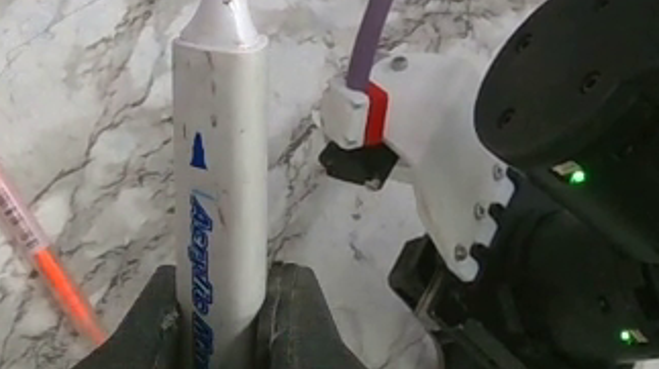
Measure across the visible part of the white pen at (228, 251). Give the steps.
Physical size ≈ 1.1 cm
Edge pixels: (180, 251), (266, 251)
Size in the image = 266 − 180 = 86 px
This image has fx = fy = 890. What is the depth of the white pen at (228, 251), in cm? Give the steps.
Depth = focal length × physical size ÷ size in the image = 890 × 1.1 ÷ 86 = 11.4 cm
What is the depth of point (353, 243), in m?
0.413
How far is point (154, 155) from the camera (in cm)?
36.9
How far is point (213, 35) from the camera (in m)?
0.106
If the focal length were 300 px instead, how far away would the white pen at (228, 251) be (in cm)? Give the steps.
Depth = focal length × physical size ÷ size in the image = 300 × 1.1 ÷ 86 = 3.8 cm
